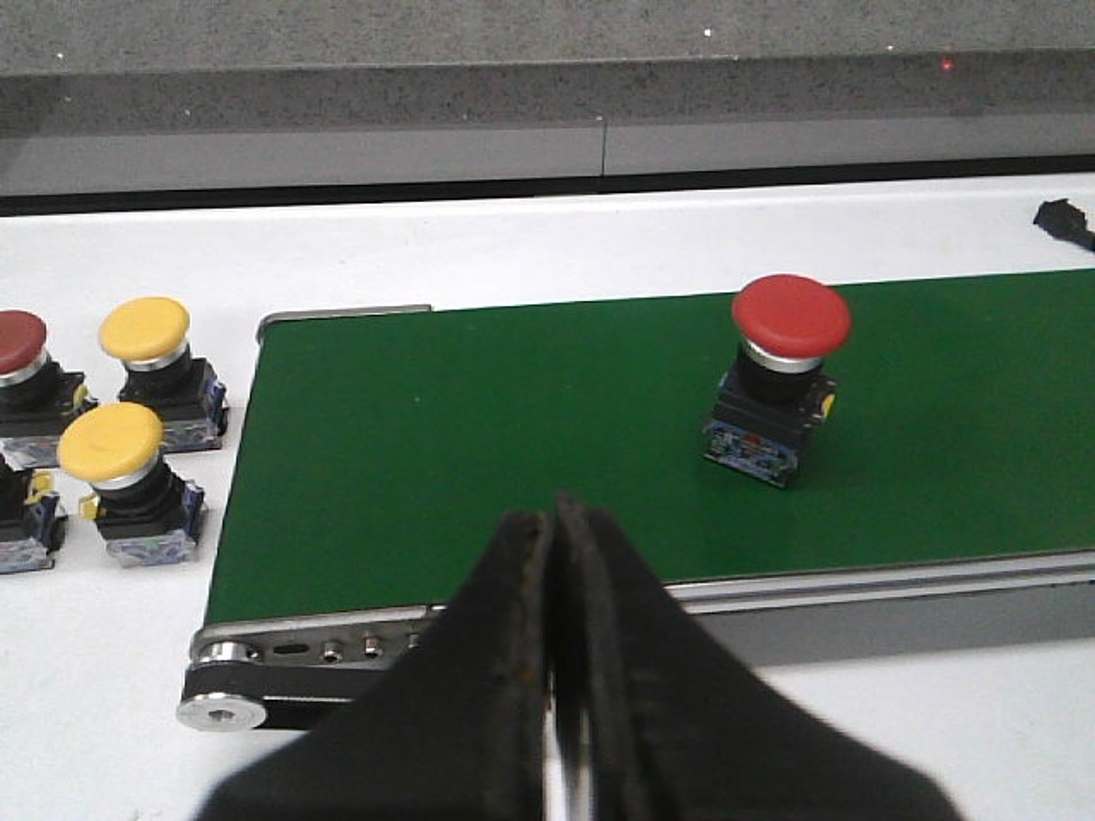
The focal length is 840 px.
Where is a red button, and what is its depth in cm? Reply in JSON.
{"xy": [793, 315], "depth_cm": 28.0}
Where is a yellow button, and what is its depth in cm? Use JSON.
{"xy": [112, 440], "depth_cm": 32.8}
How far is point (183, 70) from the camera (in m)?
0.493
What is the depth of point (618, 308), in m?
0.390
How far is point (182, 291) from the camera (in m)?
0.502
